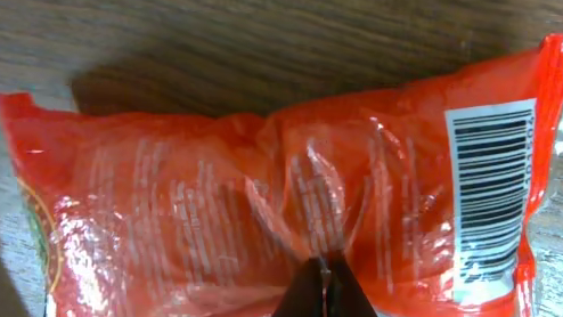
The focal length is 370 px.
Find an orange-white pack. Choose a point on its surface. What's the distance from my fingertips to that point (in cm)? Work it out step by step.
Where the fingertips would meet: pixel (323, 279), depth ~ 9.5 cm
Orange-white pack: pixel (186, 203), depth ~ 9.4 cm
Ahead = object depth - fingertip depth = 9.4 - 9.5 = -0.1 cm
Right of the fingertips ~ -3.5 cm
Down from the fingertips ~ -1.9 cm
Distance = sqrt(ahead**2 + right**2 + down**2) = sqrt((-0.1)**2 + (-3.5)**2 + (-1.9)**2) = 4.0 cm
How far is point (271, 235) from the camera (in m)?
0.09
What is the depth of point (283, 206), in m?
0.09
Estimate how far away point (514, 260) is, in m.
0.09
